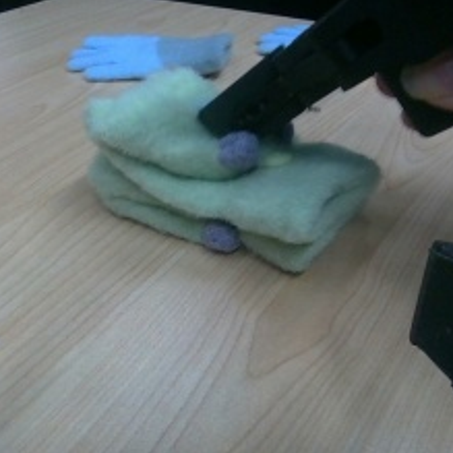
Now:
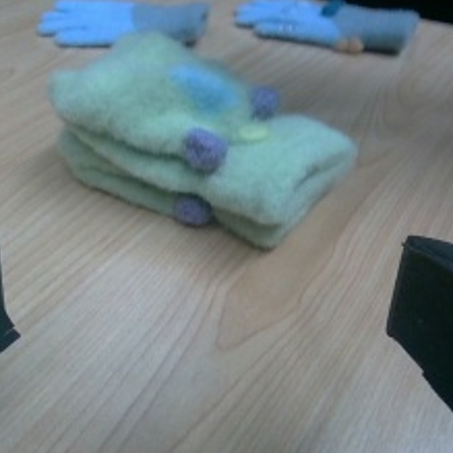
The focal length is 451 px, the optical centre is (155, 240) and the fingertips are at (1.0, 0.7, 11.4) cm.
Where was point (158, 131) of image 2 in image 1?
[186, 156]
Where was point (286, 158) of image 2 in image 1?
[311, 178]
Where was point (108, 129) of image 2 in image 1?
[143, 150]
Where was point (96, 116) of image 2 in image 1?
[132, 139]
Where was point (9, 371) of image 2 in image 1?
[43, 399]
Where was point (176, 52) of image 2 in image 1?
[204, 81]
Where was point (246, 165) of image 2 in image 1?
[271, 186]
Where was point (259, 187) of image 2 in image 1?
[285, 205]
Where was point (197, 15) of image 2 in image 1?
[221, 46]
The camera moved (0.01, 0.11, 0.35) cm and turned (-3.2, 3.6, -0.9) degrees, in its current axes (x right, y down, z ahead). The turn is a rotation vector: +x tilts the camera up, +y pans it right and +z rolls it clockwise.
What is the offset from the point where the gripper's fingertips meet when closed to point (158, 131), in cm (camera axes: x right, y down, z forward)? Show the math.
Match in image 1: (186, 156)
Lens distortion: small
With the camera's turn undone = (186, 156) rotated by (3.2, -3.6, 0.9) degrees = (159, 130)
Disparity in x = 159 - 158 = 1 px, too small to triangulate
Depth ≈ 16.5 cm
Right of the camera = (x - centre x) * depth / focal length = (158 - 155) * 16.5 / 451 = 0.1 cm
Down from the camera = (y - centre y) * depth / focal length = (131 - 240) * 16.5 / 451 = -4.0 cm
From the fingertips = (right, down, depth) - fingertips = (0.1, -4.0, 16.5) - (1.0, 0.7, 11.4) = (-0.9, -4.7, 5.1) cm
Between the fingers? no
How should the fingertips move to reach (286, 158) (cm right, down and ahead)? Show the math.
Match in image 1: (311, 178)
Lens distortion: small
With the camera's turn undone = (311, 178) rotated by (3.2, -3.6, 0.9) degrees = (282, 156)
Disparity in x = 282 - 286 = -4 px, too small to triangulate
Depth ≈ 16.3 cm
Right of the camera = (x - centre x) * depth / focal length = (286 - 155) * 16.3 / 451 = 4.7 cm
Down from the camera = (y - centre y) * depth / focal length = (158 - 240) * 16.3 / 451 = -3.0 cm
From the fingertips = (right, down, depth) - fingertips = (4.7, -3.0, 16.3) - (1.0, 0.7, 11.4) = (3.7, -3.7, 4.9) cm
Between the fingers? no
